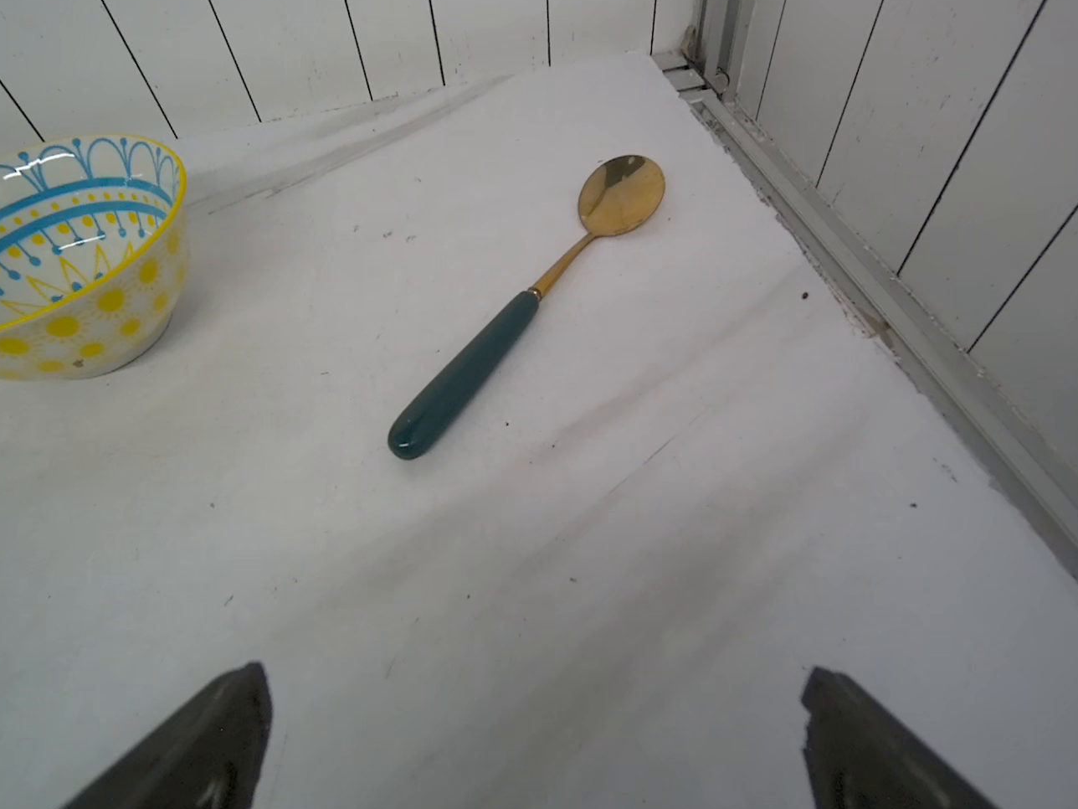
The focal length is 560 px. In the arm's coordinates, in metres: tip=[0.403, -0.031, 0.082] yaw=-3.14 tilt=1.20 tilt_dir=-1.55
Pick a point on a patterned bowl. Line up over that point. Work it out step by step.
Patterned bowl: pixel (22, 275)
Where the gripper would land: (556, 780)
Offset right in the picture ≈ -0.240 m
Offset up in the picture ≈ 0.176 m
Picture right, in the arm's axes = (cos(yaw), sin(yaw)) = (cos(-3.14), sin(-3.14)) = (-1.000, -0.002)
Picture up, in the arm's axes = (-sin(yaw), cos(yaw)) = (0.002, -1.000)
Move = offset right × picture right + offset up × picture up = -0.240 × (-1.000, -0.002) + 0.176 × (0.002, -1.000) = (0.240, -0.176) m
New position = tip + move = (0.403, -0.031) + (0.240, -0.176) = (0.643, -0.207) m
Distance to move = √(0.240² + (-0.176)²) = 0.298 m
Lined up before moving (within 0.02 m)? 0.298 ≥ 0.02, so no
